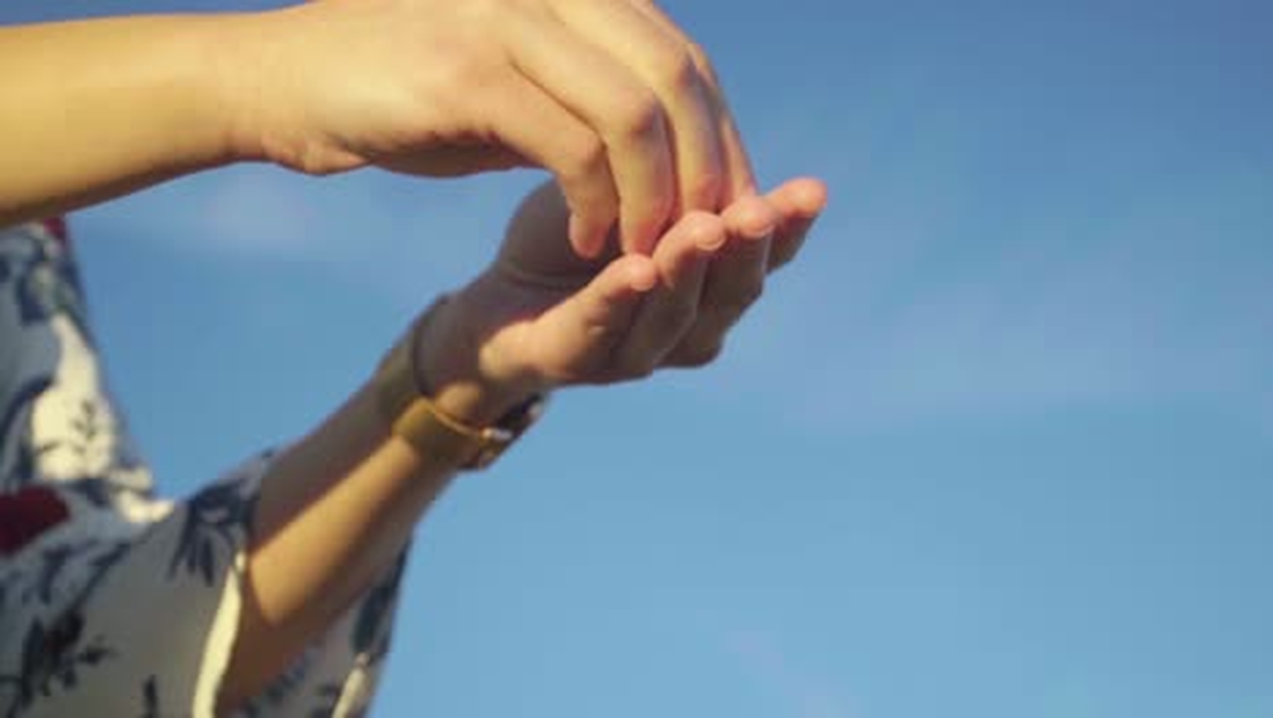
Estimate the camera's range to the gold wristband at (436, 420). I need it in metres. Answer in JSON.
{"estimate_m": 0.776}
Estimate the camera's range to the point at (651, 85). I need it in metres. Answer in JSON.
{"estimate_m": 0.574}
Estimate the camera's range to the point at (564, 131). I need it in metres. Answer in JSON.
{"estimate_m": 0.571}
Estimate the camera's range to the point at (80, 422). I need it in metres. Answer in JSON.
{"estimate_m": 0.943}
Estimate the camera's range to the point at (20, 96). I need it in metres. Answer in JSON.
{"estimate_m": 0.588}
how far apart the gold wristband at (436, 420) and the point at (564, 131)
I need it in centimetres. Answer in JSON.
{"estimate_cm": 23.2}
